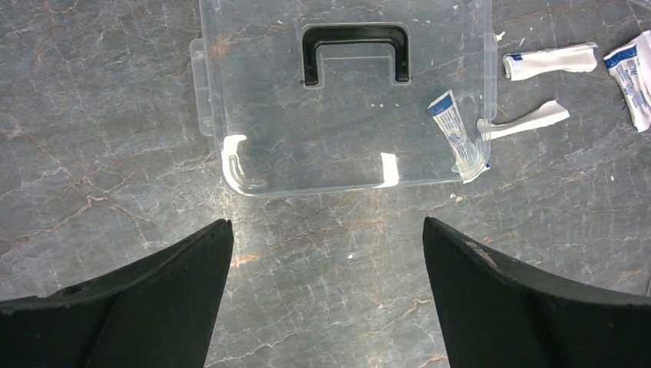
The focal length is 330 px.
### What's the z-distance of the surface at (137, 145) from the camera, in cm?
25.2 cm

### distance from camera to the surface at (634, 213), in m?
0.333 m

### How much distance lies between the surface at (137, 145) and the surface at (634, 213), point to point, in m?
0.466 m

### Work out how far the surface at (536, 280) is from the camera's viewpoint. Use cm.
8.0 cm

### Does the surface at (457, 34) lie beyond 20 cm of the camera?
Yes

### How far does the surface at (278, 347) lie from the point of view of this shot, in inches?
11.7 in

